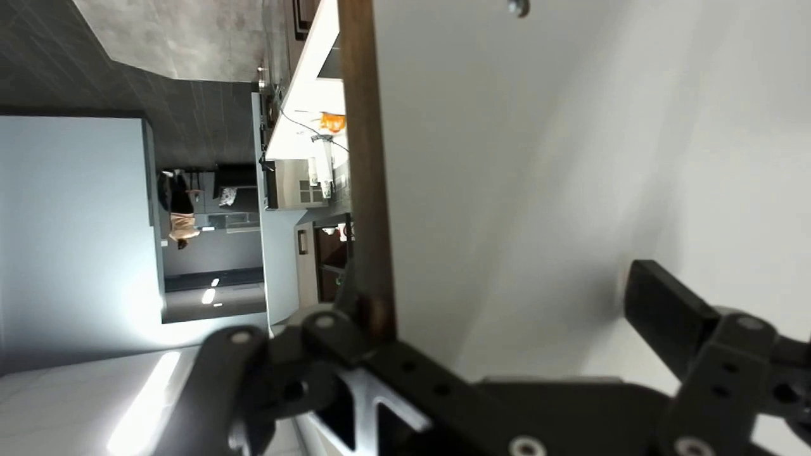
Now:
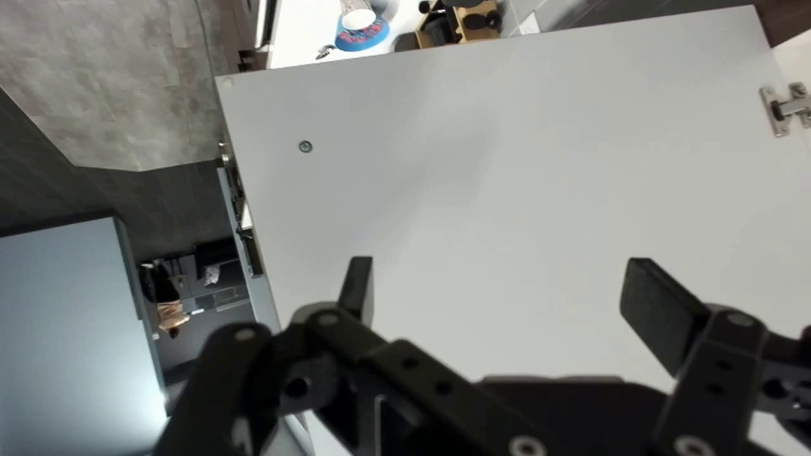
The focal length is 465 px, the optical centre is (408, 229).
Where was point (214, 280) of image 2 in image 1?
[229, 202]
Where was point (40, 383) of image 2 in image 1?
[47, 266]
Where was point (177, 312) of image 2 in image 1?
[189, 225]
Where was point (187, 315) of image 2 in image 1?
[198, 230]
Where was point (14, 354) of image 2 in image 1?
[26, 233]
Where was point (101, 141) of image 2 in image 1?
[141, 40]
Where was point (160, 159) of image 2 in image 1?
[197, 71]
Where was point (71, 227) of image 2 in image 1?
[99, 121]
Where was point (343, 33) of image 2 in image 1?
out of view
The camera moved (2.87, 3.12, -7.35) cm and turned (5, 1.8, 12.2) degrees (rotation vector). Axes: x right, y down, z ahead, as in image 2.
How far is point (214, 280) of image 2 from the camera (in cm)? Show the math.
In image 1: (229, 202)
Lens distortion: small
Without the rotation = (229, 202) rotated by (-5, -1.8, -12.2) degrees = (214, 283)
Disparity in y = 283 - 280 = 3 px, too small to triangulate
Depth by eye ≈ 704.0 cm
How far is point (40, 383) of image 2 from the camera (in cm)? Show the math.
In image 1: (47, 266)
Lens distortion: small
Without the rotation = (47, 266) rotated by (-5, -1.8, -12.2) degrees = (37, 389)
Disparity in y = 389 - 383 = 6 px, too small to triangulate
Depth by eye ≈ 441.3 cm
